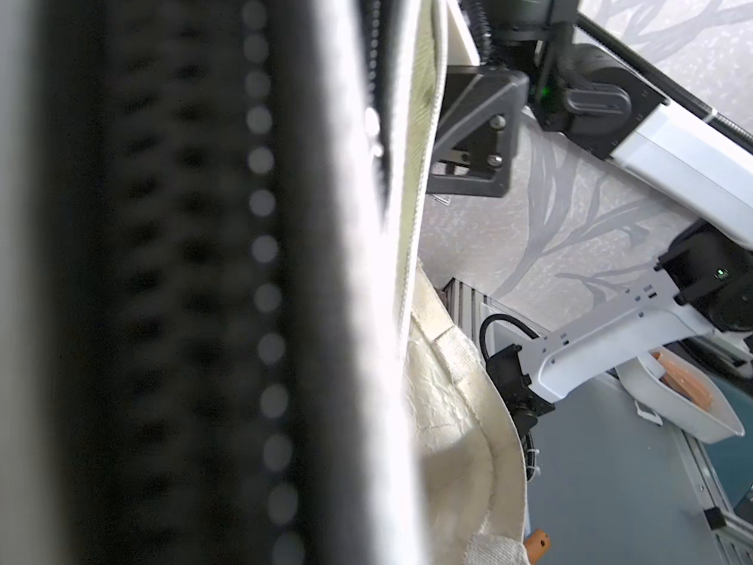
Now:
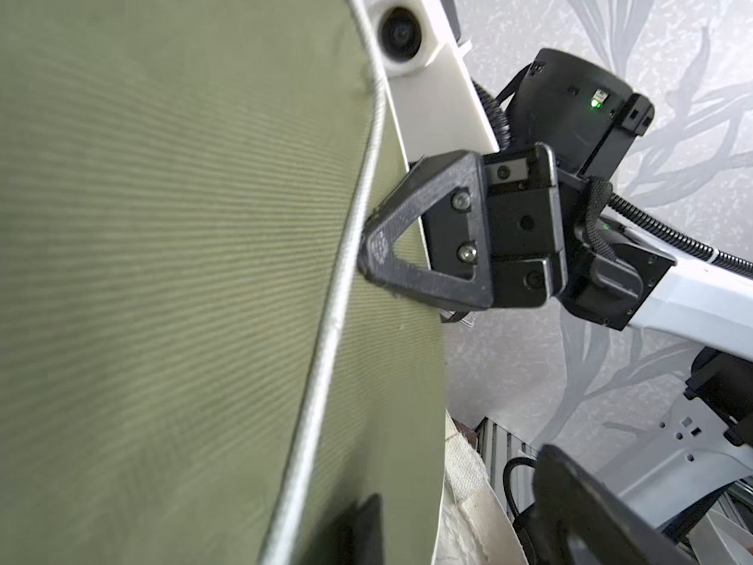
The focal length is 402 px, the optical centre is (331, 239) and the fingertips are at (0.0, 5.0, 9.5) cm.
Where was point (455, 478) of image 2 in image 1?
[452, 366]
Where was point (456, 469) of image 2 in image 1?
[454, 357]
